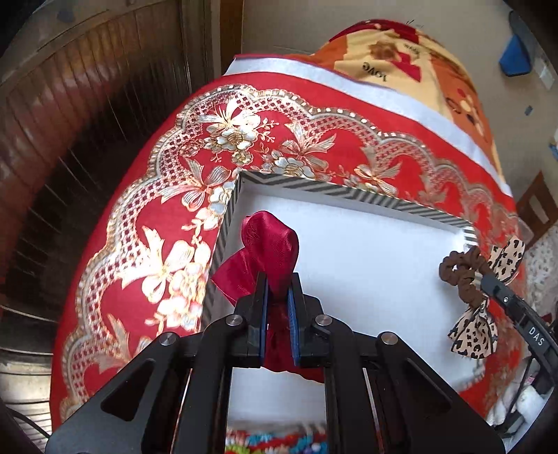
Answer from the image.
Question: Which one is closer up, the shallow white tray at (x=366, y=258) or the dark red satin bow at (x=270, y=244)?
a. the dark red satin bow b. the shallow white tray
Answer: a

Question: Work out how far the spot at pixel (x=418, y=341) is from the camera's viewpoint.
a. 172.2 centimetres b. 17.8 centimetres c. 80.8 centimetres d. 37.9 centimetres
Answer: b

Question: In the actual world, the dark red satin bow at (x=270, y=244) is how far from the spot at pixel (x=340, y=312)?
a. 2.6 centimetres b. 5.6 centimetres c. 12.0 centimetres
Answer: c

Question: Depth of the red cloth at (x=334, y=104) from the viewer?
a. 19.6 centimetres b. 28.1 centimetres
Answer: b

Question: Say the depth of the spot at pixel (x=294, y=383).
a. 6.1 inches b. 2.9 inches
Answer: a

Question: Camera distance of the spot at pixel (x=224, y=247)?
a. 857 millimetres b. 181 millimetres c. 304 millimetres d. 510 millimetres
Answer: b

